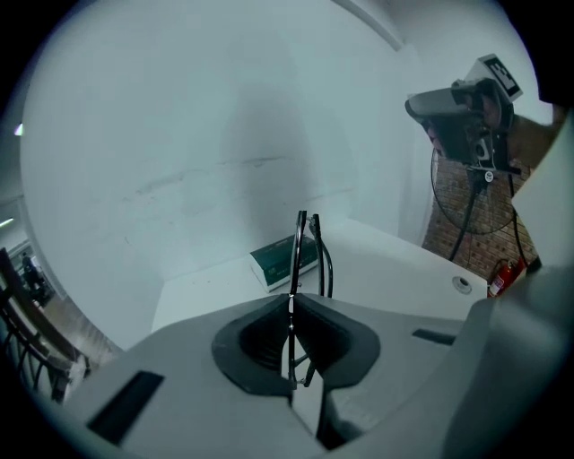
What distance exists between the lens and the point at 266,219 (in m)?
0.443

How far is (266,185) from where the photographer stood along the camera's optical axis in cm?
40.8

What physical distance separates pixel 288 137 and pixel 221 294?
0.497 meters

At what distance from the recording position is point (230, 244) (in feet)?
1.352

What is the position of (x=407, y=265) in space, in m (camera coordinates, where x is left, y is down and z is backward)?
(-0.339, 0.105, -0.302)

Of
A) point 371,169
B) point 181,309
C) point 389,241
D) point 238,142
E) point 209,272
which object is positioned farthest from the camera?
point 371,169

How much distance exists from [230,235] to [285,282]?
226 millimetres

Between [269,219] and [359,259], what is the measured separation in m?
0.306

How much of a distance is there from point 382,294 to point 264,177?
1.450 ft

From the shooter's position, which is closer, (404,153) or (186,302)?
(186,302)

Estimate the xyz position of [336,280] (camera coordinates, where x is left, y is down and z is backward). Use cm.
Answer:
(-12.0, 12.6, -30.9)

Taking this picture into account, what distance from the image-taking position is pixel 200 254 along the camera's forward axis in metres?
0.378

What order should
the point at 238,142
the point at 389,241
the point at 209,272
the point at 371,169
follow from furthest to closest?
the point at 371,169 > the point at 389,241 > the point at 209,272 > the point at 238,142

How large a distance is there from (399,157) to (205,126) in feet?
3.259

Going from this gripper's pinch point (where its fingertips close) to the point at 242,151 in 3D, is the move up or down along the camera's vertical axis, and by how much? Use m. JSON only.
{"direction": "up", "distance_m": 0.271}

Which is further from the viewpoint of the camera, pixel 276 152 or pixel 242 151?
pixel 276 152

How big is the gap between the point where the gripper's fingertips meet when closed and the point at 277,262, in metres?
0.177

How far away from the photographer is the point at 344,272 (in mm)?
325

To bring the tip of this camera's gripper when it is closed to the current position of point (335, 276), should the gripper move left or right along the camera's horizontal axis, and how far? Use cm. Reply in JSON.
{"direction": "right", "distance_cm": 11.3}

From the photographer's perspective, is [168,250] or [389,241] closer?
[168,250]

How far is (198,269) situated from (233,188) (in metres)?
0.284

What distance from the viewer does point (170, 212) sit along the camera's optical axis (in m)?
0.305

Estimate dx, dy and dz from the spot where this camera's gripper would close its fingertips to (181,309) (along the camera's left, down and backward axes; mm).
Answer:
(273, 150, -147)

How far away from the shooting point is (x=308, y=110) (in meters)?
0.379

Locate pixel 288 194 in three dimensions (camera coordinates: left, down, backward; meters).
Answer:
(-0.002, -0.118, -0.450)

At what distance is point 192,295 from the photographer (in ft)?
0.982

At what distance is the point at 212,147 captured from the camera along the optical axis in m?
0.304
